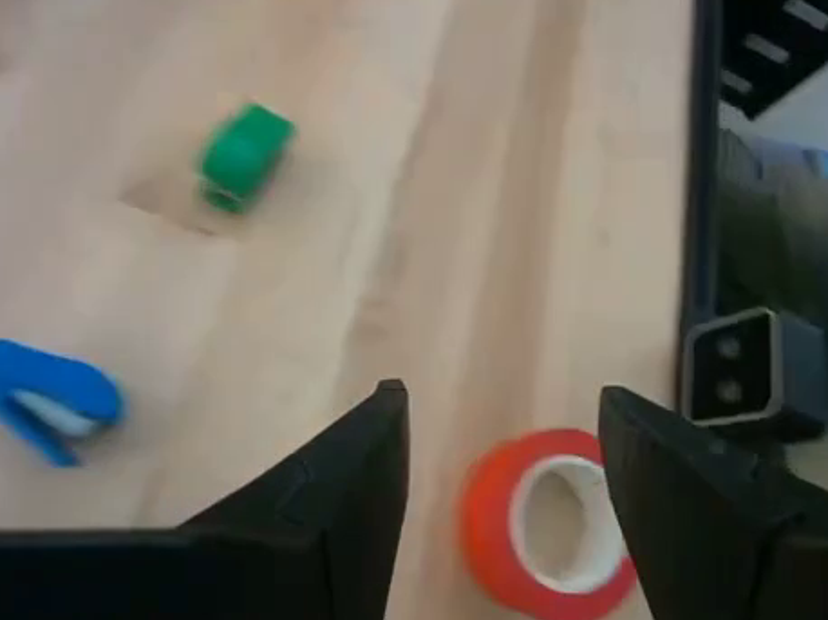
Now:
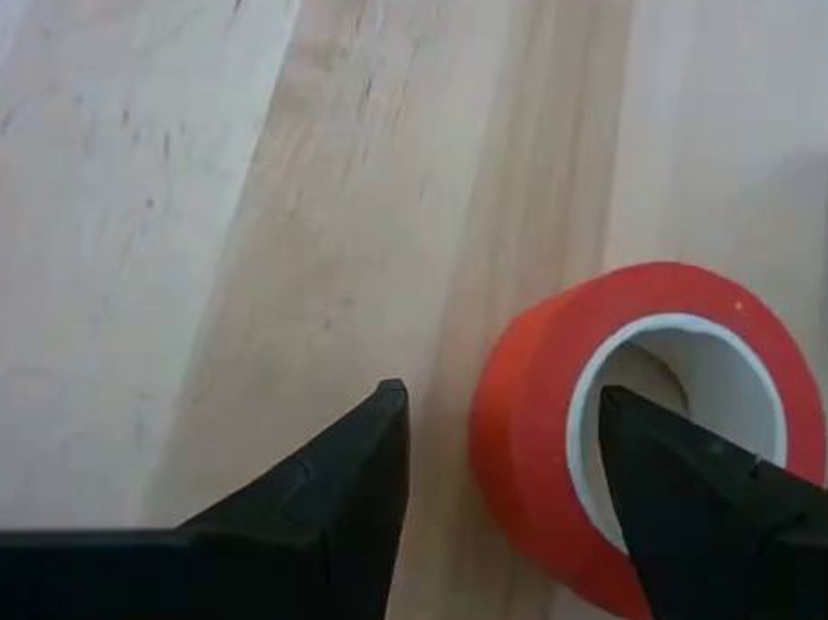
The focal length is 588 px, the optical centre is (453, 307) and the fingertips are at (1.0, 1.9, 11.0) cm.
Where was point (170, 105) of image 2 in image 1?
[295, 334]
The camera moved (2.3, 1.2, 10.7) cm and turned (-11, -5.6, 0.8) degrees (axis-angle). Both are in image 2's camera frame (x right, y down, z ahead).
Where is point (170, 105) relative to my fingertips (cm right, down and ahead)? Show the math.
Match in image 1: (295, 334)
Lens distortion: small
Without the rotation = (295, 334) rotated by (11, 5.6, -0.8) degrees = (354, 223)
Shift in x = 354 - 170 = 184 px
Pixels from centre = 354 - 453 = -99 px
Depth = (focal length × move right - pixels from centre × move ahead) / shift = (588 × 2.3 - (-99) × 10.7) / 184 = (1352.4 - (-1059.3)) / 184 = 2411.7 / 184 = 13.1 cm
Right of the camera = (x - centre x) × depth / focal length = (170 - 453) × 13.1 / 588 = -6.3 cm
Down from the camera = (y - centre y) × depth / focal length = (105 - 307) × 13.1 / 588 = -4.5 cm
Offset = (right, down, depth) - fingertips = (-6.3, -4.5, 13.1) - (1.0, 1.9, 11.0) = (-7.3, -6.4, 2.1) cm
If I closed now, would that point be between the fingertips? no
